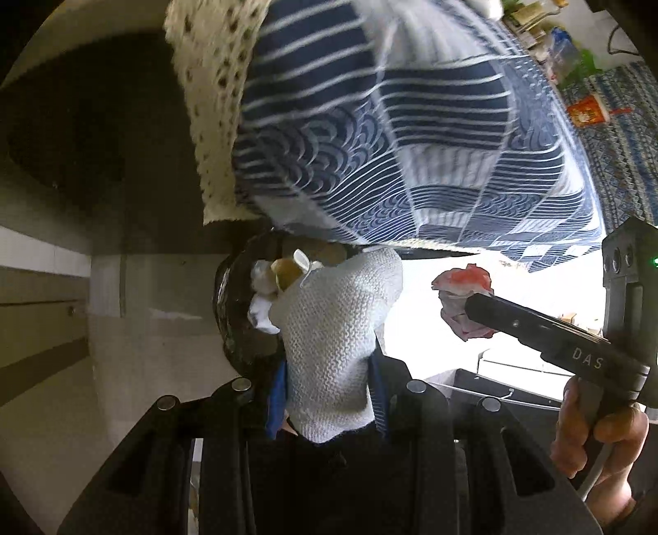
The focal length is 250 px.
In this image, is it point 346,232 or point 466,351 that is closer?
point 346,232

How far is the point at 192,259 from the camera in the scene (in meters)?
0.772

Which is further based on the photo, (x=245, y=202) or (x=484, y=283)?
(x=245, y=202)

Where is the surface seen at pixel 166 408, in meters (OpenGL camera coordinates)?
(-0.053, -0.043, -0.061)

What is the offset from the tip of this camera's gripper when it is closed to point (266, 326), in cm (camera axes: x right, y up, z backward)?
(-10.3, -4.9, -26.8)

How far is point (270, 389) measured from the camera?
0.257ft

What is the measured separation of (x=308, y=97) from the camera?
84 mm

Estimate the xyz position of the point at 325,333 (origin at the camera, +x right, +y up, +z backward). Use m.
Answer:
(-0.002, -0.021, -0.089)

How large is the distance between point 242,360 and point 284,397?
27.1cm

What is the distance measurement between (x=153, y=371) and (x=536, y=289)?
88.35 inches

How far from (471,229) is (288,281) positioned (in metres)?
0.297

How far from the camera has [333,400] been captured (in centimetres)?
8.5

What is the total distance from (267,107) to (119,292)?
90.2 centimetres

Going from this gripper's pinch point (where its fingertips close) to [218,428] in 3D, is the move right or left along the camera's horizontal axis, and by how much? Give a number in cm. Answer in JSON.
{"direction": "left", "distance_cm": 3.0}

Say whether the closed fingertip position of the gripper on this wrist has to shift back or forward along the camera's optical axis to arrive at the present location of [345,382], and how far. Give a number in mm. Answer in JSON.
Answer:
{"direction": "back", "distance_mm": 46}

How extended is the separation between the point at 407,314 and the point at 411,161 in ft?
3.318

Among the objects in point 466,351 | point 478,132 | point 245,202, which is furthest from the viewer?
point 466,351

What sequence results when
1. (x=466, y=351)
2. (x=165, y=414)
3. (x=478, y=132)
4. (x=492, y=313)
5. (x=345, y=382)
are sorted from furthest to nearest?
(x=466, y=351) → (x=492, y=313) → (x=478, y=132) → (x=345, y=382) → (x=165, y=414)

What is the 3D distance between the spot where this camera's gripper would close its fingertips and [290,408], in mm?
44

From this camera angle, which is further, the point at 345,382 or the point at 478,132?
the point at 478,132

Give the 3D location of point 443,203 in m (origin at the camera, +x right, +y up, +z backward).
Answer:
(0.125, 0.078, -0.251)

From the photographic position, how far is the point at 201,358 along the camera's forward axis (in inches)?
30.20

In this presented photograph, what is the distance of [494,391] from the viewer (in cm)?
94.1

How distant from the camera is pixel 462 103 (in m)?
0.091

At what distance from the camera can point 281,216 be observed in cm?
22.7

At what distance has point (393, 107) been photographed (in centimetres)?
10.7

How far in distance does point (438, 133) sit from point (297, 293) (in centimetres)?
12.2
